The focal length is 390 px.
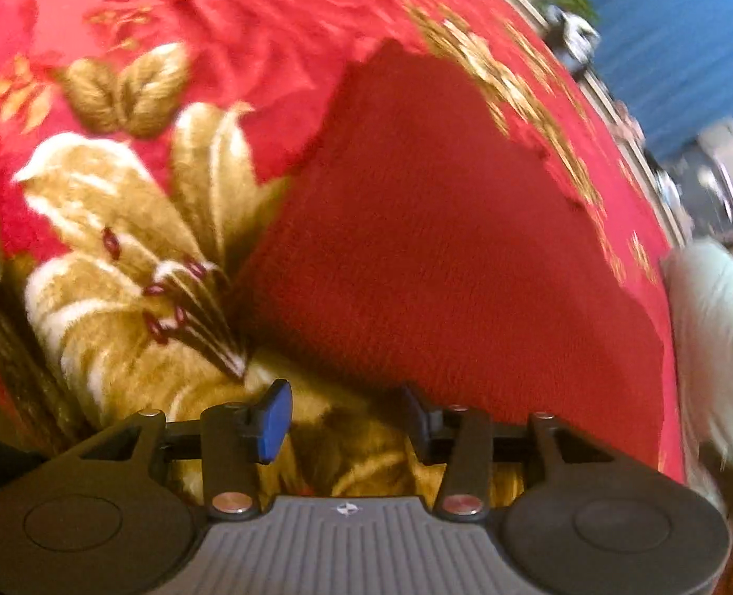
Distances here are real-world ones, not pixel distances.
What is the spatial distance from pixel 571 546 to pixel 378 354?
0.406ft

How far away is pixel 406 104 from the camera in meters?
0.237

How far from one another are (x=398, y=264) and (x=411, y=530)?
13.5cm

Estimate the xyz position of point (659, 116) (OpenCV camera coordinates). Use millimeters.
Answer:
(1975, -1191, 1857)

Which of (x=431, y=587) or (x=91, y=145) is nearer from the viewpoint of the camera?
(x=431, y=587)

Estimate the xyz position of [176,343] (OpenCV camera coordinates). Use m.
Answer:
(-0.077, 0.019, 0.145)

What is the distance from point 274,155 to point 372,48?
0.193 metres

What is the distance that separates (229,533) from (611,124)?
7.479 ft

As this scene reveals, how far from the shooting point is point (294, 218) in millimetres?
165

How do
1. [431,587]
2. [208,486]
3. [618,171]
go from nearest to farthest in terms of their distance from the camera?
[431,587], [208,486], [618,171]

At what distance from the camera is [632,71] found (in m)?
1.794

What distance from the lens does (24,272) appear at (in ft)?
0.360

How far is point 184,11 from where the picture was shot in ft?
0.623

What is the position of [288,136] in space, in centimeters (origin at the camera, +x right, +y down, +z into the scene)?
(-4.4, -9.3, 21.2)

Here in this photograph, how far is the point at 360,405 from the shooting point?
0.189 m

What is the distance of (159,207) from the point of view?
15.5 cm

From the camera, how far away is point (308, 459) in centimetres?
16.5

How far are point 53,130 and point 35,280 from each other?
0.248ft

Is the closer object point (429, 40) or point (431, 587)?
point (431, 587)

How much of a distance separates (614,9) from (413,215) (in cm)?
278.0

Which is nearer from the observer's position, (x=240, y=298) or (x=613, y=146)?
(x=240, y=298)

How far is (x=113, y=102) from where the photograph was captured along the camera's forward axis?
0.491 feet

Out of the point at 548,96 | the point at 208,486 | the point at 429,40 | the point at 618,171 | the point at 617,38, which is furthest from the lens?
the point at 617,38
